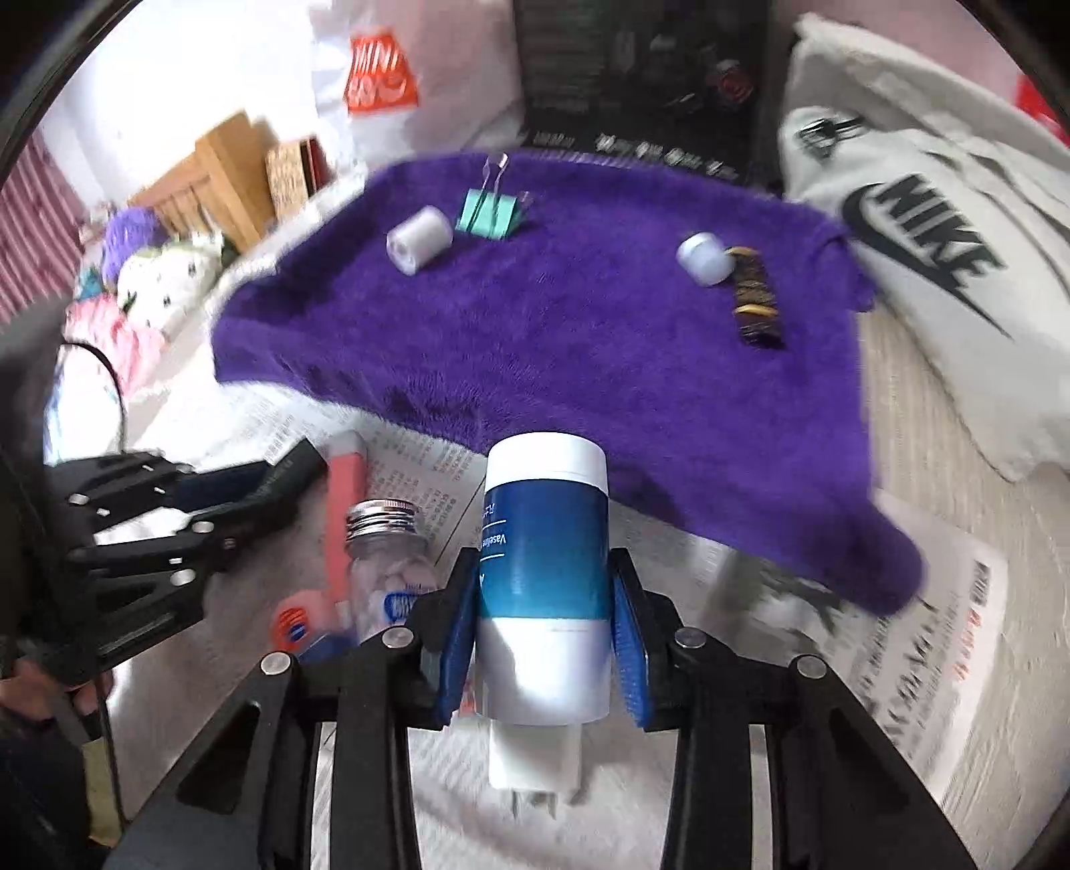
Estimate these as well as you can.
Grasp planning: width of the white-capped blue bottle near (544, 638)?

Approx. 0.033 m.

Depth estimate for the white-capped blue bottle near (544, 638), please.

Approx. 0.089 m.

